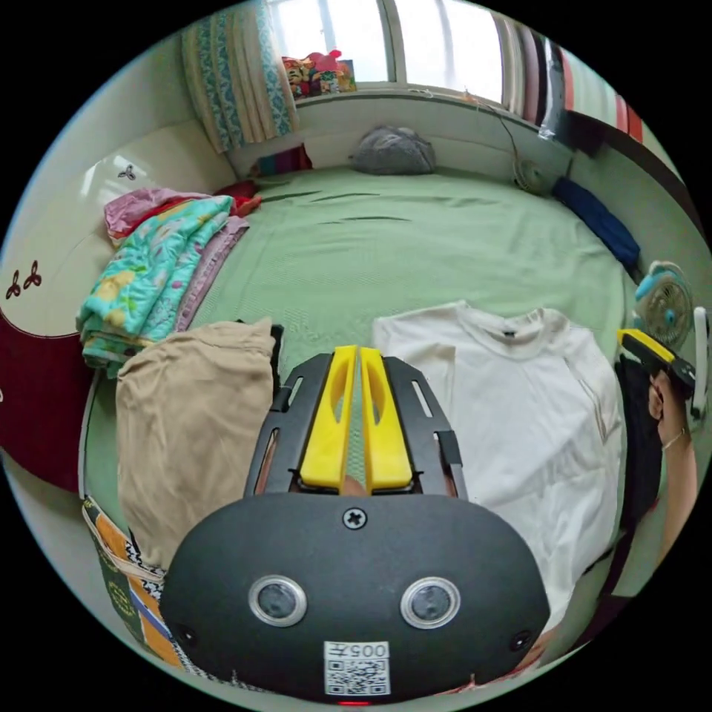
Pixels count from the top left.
depth from camera for the point at 401,196
I need it in centimeters. Round it.
Answer:
57 cm
How far does the point at 356,252 sit from the point at 401,196? I need it in centimeters. Round it.
Answer:
38 cm
Give me the depth of the point at 541,380. I need it in centimeters. Round it.
Answer:
26 cm
distance camera the point at 357,462
I need it in centimeters. Round it.
Answer:
24 cm
Can you measure the point at 277,202 to the point at 253,400? I need it in centimeters. Round it.
Answer:
84 cm
The point at 277,202 is how far from the camera? I need it in centimeters. Round it.
Answer:
64 cm
What's the distance from my viewpoint to the point at 356,252? I need it in centimeters. Round it.
Answer:
42 cm
